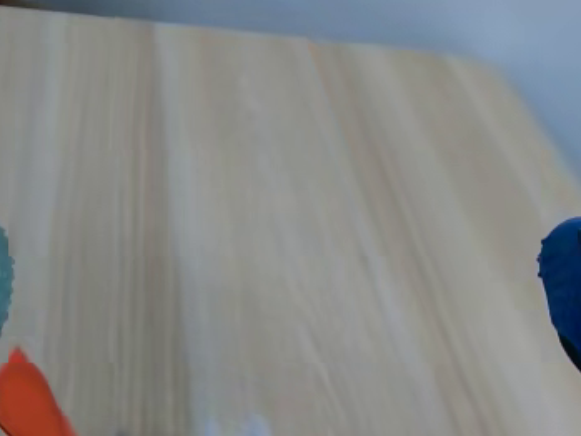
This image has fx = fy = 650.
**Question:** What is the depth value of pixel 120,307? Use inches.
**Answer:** Depth: 16.5 in.

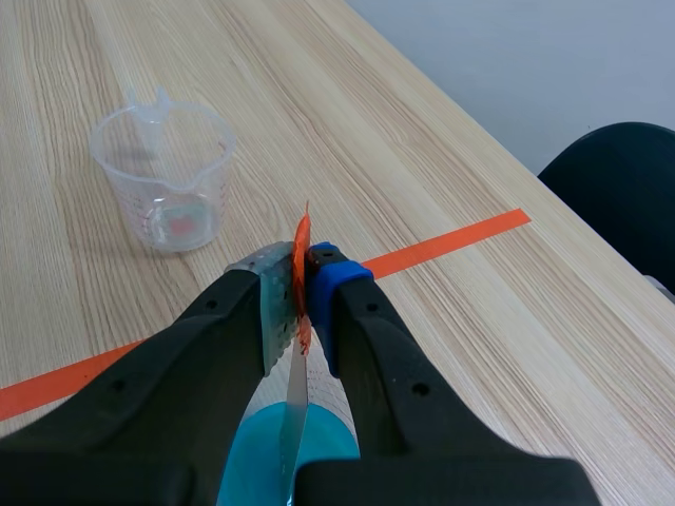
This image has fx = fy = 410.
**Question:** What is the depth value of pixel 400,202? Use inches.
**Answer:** Depth: 16.4 in.

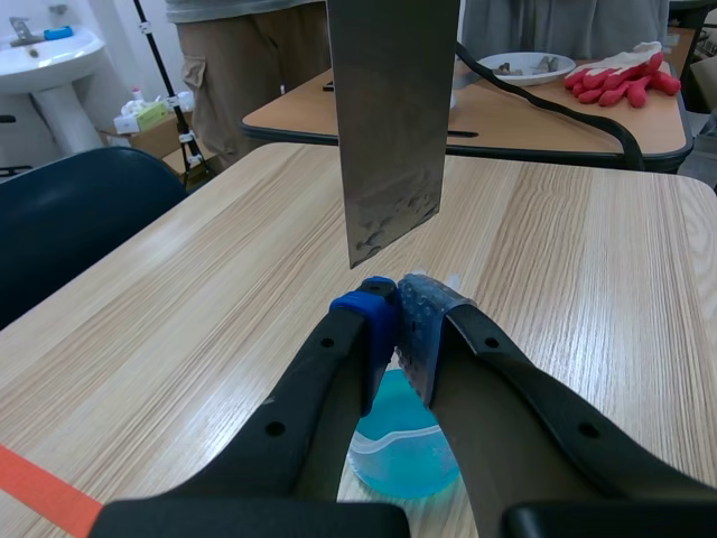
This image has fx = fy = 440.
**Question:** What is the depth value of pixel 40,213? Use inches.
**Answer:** Depth: 19.8 in.

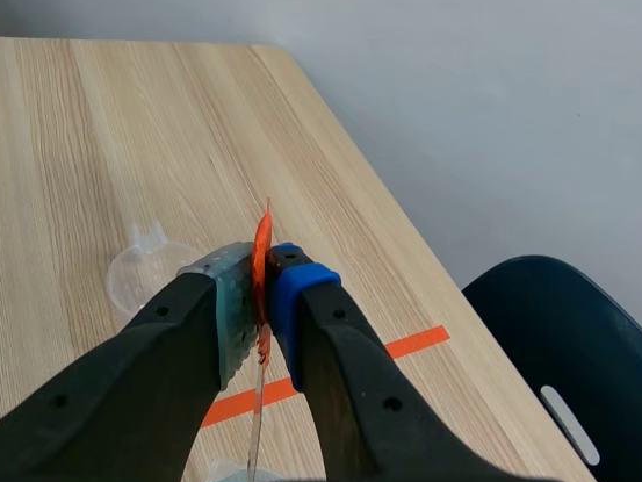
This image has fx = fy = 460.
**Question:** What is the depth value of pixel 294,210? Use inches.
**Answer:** Depth: 25.0 in.

